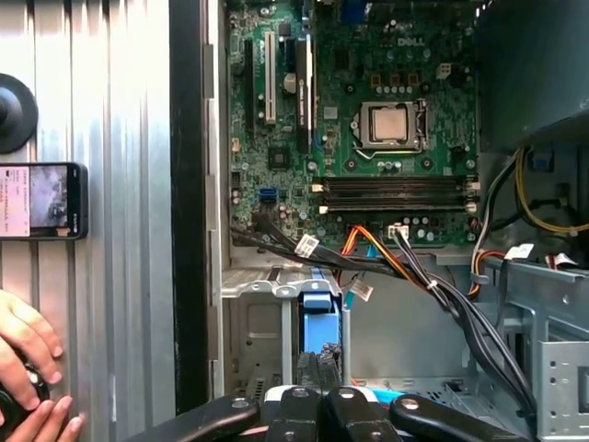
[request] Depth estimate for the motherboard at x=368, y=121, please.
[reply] 35.5 centimeters
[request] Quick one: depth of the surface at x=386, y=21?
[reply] 35.6 centimeters
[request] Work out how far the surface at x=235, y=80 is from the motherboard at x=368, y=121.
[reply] 13.8 centimeters
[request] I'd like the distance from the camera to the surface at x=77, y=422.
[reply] 37.8 centimeters
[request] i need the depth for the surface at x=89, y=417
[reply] 38.3 centimeters
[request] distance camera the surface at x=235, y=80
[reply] 36.0 centimeters
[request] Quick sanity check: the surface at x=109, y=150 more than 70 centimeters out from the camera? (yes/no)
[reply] no
